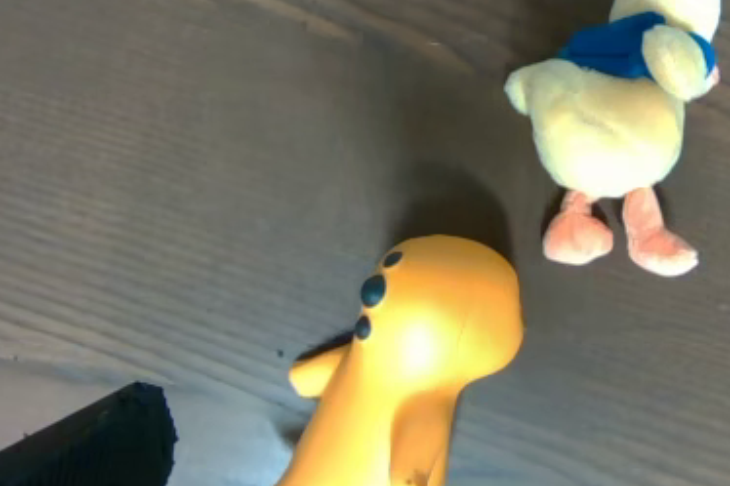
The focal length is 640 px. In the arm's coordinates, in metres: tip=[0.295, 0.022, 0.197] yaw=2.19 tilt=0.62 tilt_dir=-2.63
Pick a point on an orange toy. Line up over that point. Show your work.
Orange toy: at (438, 332)
Where the gripper would land: (430, 346)
Gap right in the picture ≈ 0.003 m
Gap up in the picture ≈ 0.005 m
Picture right, in the arm's axes = (cos(yaw), sin(yaw)) = (cos(2.19), sin(2.19)) = (-0.580, 0.814)
Picture up, in the arm's axes = (-sin(yaw), cos(yaw)) = (-0.814, -0.580)
Move = gap right × picture right + gap up × picture up = 0.003 × (-0.580, 0.814) + 0.005 × (-0.814, -0.580) = (-0.006, 0.000) m
New position = tip + move = (0.295, 0.022) + (-0.006, 0.000) = (0.289, 0.022) m
Length of the move = √((-0.006)² + 0.000²) = 0.006 m
Lined up before the move (within 0.02 m)? 0.006 < 0.02, so yes
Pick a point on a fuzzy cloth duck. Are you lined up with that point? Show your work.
Fuzzy cloth duck: at (602, 96)
Where the gripper would land: (430, 346)
Gap right in the picture ≈ 0.068 m
Gap up in the picture ≈ 0.099 m
Picture right, in the arm's axes = (cos(yaw), sin(yaw)) = (cos(2.19), sin(2.19)) = (-0.580, 0.814)
Picture up, in the arm's axes = (-sin(yaw), cos(yaw)) = (-0.814, -0.580)
Move = gap right × picture right + gap up × picture up = 0.068 × (-0.580, 0.814) + 0.099 × (-0.814, -0.580) = (-0.120, -0.002) m
New position = tip + move = (0.295, 0.022) + (-0.120, -0.002) = (0.175, 0.020) m
Length of the move = √((-0.120)² + (-0.002)²) = 0.120 m
Lined up (within 0.02 m)? 0.120 ≥ 0.02, so no
